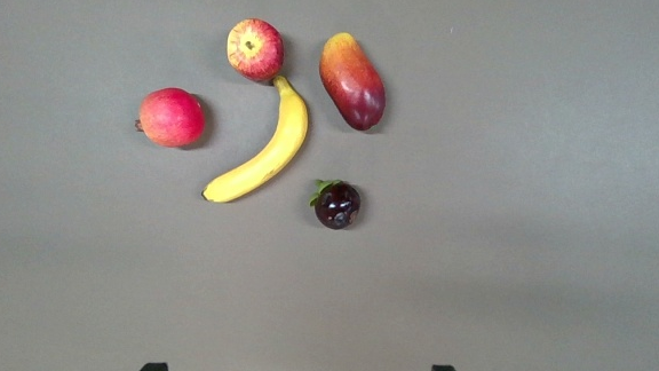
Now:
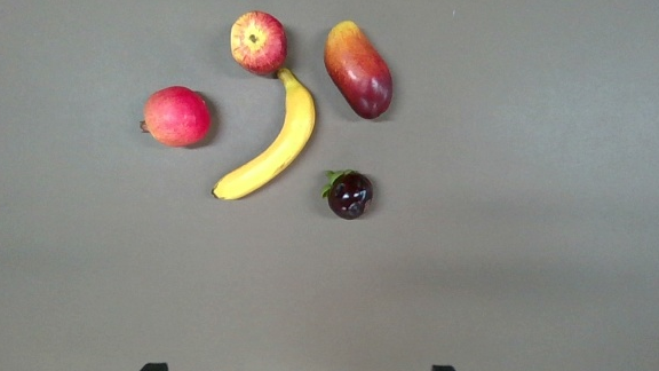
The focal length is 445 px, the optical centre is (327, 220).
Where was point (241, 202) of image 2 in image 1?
[230, 205]
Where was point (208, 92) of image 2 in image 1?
[205, 95]
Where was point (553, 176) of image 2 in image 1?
[544, 199]
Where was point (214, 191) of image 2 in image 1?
[204, 193]
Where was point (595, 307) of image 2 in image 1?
[581, 334]
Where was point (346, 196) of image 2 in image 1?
[332, 205]
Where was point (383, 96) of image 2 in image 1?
[375, 109]
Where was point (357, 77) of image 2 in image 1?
[350, 88]
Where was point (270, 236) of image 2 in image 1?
[257, 241]
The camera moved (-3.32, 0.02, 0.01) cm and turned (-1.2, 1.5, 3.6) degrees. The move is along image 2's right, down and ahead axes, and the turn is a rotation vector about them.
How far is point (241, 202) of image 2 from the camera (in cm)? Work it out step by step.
In image 1: (230, 205)
Lens distortion: small
With the camera's turn undone = (230, 205) rotated by (1.2, -1.5, -3.6) degrees = (217, 202)
Shift in x = 217 - 241 = -24 px
Pixels from centre = 217 - 327 = -110 px
Depth = (focal length * move right - pixels from centre * move ahead) / shift = (445 * (-3.32) - (-110) * 0.01) / (-24) = (-1477.4 - (-1.1)) / (-24) = -1476.3 / (-24) = 61.5 cm
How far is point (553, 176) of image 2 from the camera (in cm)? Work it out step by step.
In image 1: (544, 199)
Lens distortion: small
With the camera's turn undone = (544, 199) rotated by (1.2, -1.5, -3.6) degrees = (528, 177)
Shift in x = 528 - 553 = -25 px
Pixels from centre = 528 - 327 = 201 px
Depth = (focal length * move right - pixels from centre * move ahead) / shift = (445 * (-3.32) - 201 * 0.01) / (-25) = (-1477.4 - 2.01) / (-25) = -1479.41 / (-25) = 59.2 cm
